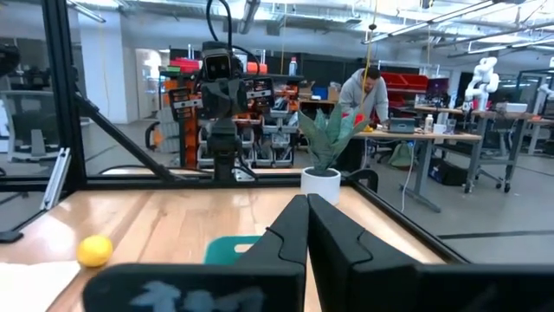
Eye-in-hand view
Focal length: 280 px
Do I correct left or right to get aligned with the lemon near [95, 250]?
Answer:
Looks like left.
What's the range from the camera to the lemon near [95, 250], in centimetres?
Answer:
Estimated at 39.1 cm.
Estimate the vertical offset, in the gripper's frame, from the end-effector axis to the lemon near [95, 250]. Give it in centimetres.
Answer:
20.5 cm down.
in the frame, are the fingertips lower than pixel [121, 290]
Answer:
No.
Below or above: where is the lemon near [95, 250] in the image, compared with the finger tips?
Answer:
The lemon near [95, 250] appears below the finger tips in the image.
